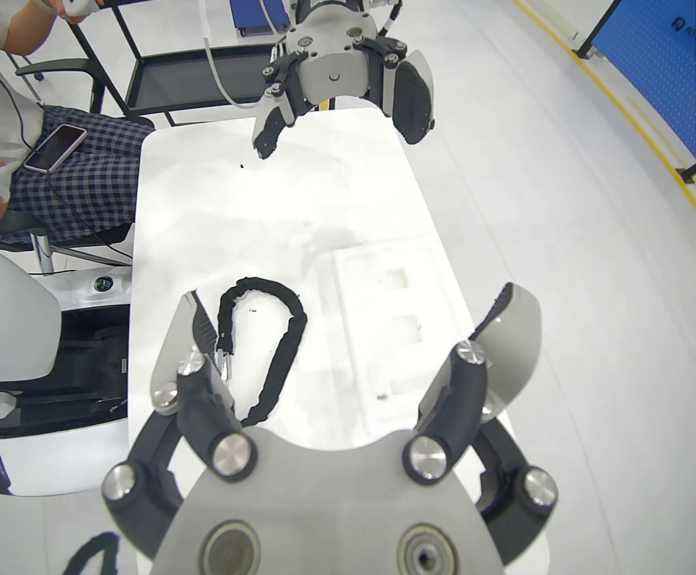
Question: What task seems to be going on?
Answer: Robot handling items on a table

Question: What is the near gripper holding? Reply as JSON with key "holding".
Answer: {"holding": null}

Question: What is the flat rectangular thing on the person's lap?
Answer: A smartphone

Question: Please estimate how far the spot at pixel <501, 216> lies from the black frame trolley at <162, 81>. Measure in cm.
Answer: 163.4 centimetres

